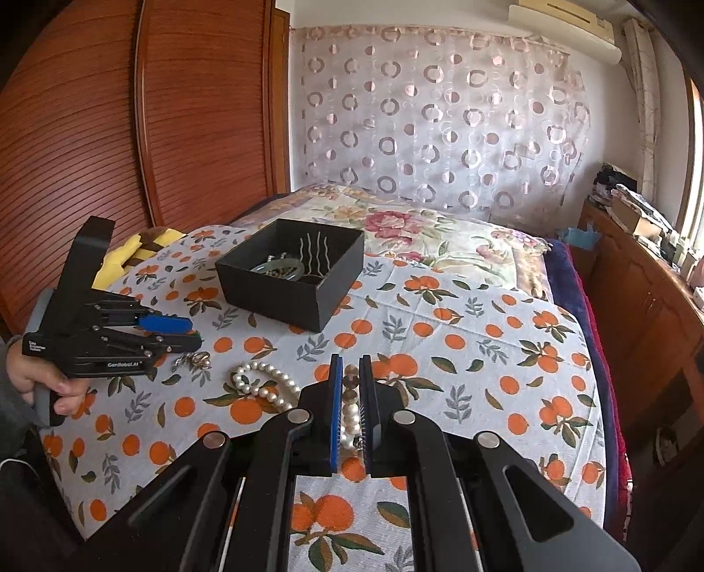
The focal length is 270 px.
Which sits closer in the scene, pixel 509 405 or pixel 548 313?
pixel 509 405

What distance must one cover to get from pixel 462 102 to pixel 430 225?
1.177 metres

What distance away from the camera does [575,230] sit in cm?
121.9

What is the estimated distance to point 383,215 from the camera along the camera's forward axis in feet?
4.063

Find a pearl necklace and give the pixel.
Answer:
(350, 409)

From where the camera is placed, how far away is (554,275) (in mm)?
884

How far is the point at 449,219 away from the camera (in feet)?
4.013

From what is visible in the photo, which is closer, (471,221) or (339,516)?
(339,516)

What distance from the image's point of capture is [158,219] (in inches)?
31.05

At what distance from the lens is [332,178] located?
2188 mm

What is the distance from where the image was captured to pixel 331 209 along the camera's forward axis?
4.119ft

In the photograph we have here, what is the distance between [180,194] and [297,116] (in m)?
1.608

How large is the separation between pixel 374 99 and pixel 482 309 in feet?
6.709

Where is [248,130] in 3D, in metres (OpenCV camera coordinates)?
(-0.493, -0.800, 1.060)

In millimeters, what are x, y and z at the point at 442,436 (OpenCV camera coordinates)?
(27, 41, 68)

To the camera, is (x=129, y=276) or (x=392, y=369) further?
(x=129, y=276)

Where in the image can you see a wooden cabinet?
(638, 286)

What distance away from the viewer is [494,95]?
130.0 centimetres

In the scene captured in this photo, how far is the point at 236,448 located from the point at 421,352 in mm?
203

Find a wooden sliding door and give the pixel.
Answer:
(132, 132)
